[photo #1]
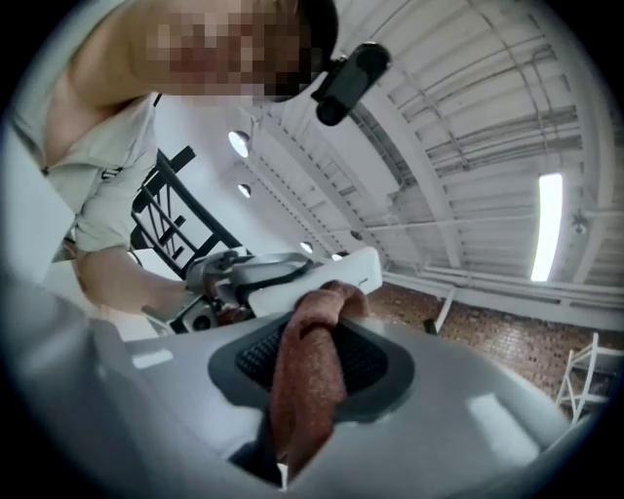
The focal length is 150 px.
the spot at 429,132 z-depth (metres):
1.10
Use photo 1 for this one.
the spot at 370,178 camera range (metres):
1.84
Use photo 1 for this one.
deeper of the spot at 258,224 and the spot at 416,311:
spot at 258,224
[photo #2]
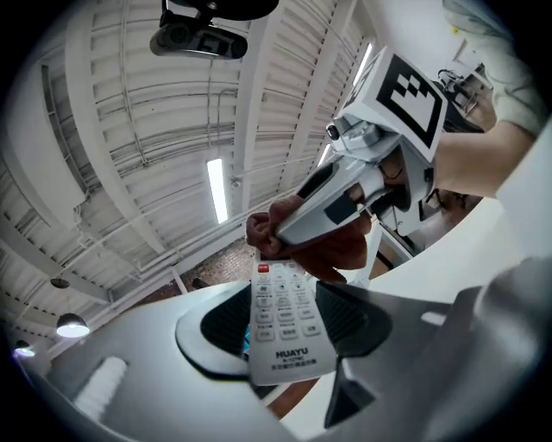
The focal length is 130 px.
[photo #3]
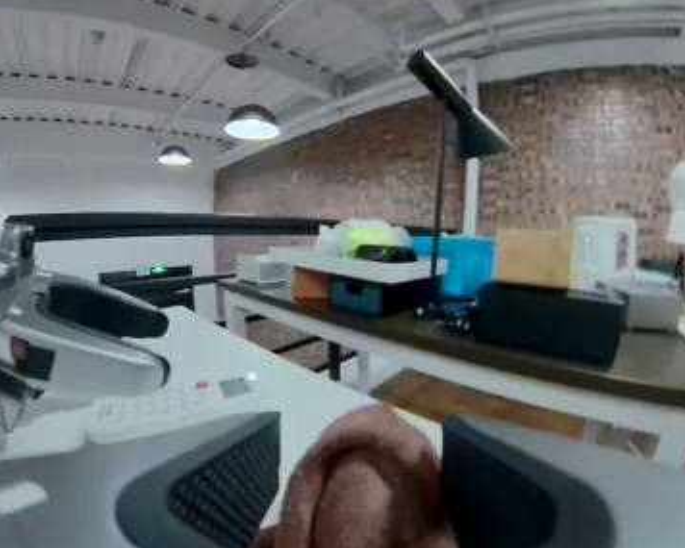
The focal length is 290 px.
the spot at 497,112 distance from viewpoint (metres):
2.16
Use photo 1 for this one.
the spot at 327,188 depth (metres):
3.00
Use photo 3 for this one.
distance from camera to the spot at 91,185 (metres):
4.27
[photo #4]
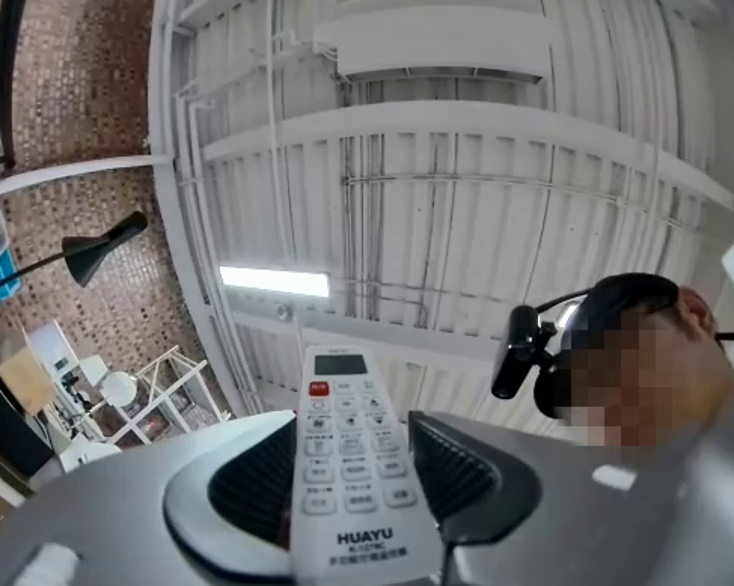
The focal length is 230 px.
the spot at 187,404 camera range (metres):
2.30
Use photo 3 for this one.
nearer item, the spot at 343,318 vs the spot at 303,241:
spot at 343,318
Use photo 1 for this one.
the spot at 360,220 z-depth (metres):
3.28
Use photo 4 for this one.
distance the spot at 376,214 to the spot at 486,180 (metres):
0.93
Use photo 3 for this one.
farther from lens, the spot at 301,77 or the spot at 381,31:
spot at 301,77
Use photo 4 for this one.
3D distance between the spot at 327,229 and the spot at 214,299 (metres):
1.62
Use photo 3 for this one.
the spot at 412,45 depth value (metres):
2.12
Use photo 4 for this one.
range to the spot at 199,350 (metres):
2.54
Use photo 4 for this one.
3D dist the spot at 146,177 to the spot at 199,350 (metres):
2.21
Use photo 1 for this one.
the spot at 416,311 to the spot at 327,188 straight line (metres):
3.01
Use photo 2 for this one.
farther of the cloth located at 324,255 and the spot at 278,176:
spot at 278,176
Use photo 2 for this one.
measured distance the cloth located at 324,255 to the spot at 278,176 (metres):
3.61
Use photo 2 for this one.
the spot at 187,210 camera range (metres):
2.10
